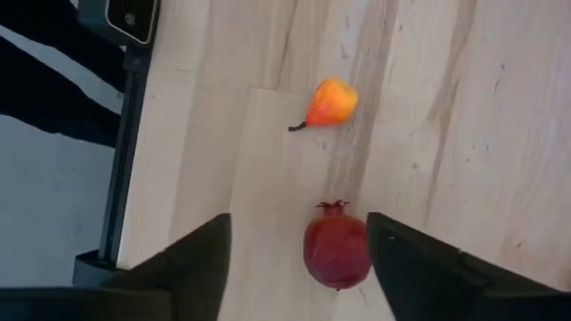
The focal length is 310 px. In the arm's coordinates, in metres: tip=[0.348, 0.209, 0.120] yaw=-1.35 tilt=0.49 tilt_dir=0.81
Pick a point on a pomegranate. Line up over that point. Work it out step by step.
Pomegranate: at (335, 245)
Spot straight below the gripper: (328, 204)
Error right in the picture ≈ 0.007 m
Error up in the picture ≈ -0.022 m
Picture right, in the arm's axes = (cos(yaw), sin(yaw)) = (cos(-1.35), sin(-1.35)) = (0.219, -0.976)
Picture up, in the arm's axes = (-sin(yaw), cos(yaw)) = (0.976, 0.219)
Move = error right * picture right + error up * picture up = 0.007 * (0.219, -0.976) + (-0.022) * (0.976, 0.219) = (-0.020, -0.012) m
Goal = tip + move = (0.348, 0.209) + (-0.020, -0.012) = (0.328, 0.197) m
Length of the move = sqrt((-0.020)^2 + (-0.012)^2) = 0.023 m
Lined up to begin with (within 0.02 m)? 0.023 >= 0.02, so no
